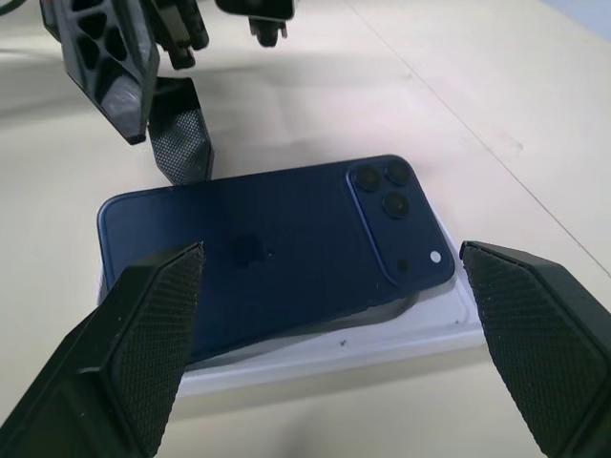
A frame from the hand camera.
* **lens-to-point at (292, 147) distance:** 25.8 centimetres
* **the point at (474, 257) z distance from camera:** 9.6 centimetres
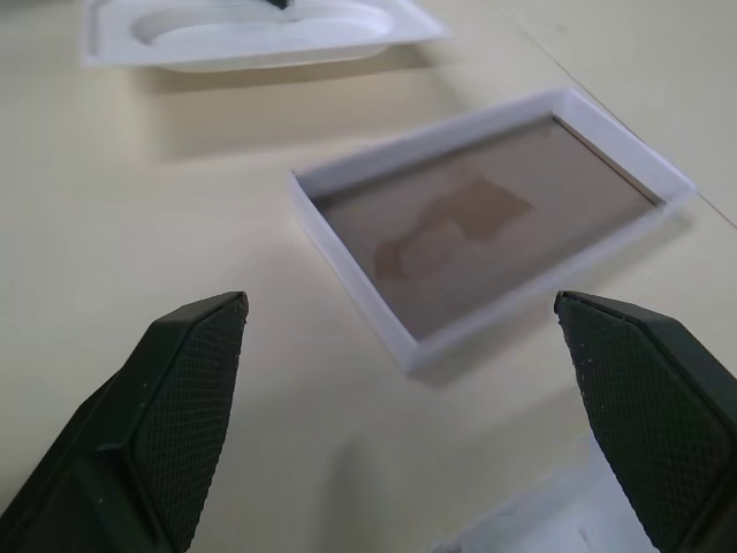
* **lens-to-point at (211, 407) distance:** 7.9 centimetres
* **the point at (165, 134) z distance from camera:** 21.5 centimetres
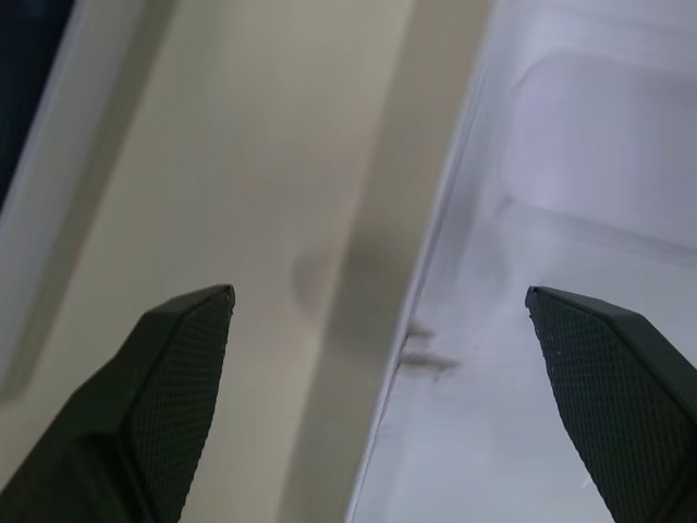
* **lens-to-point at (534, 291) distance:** 9.7 centimetres
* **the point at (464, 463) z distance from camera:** 10.9 centimetres
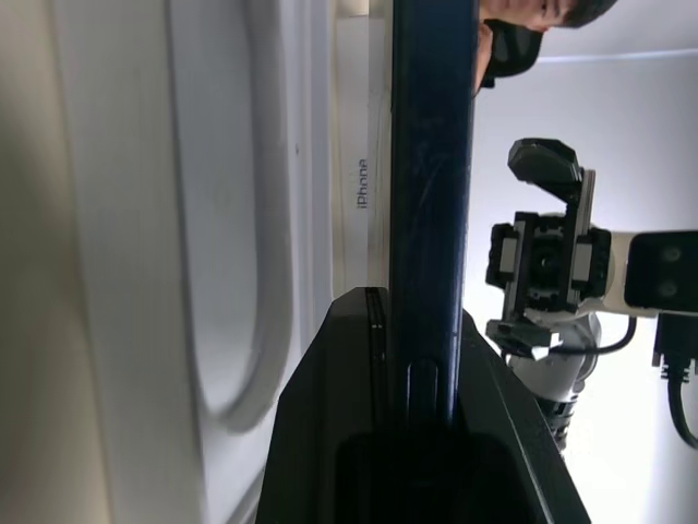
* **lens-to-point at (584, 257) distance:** 20.9 centimetres
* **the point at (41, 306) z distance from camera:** 8.3 centimetres
